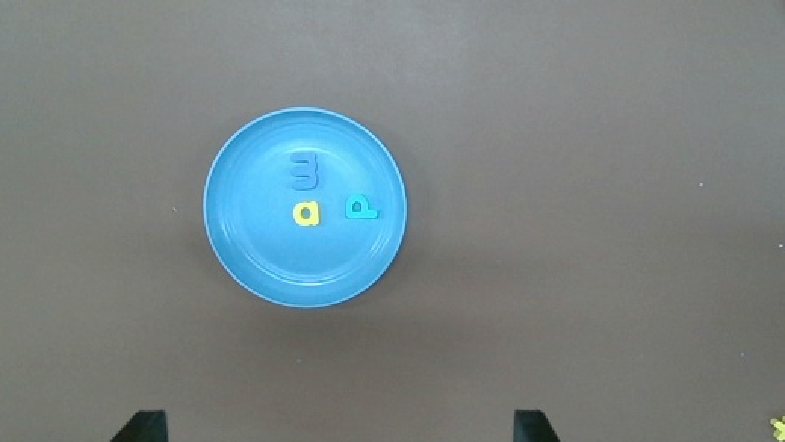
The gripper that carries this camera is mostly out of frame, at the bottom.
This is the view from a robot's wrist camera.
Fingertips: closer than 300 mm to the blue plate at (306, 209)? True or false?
False
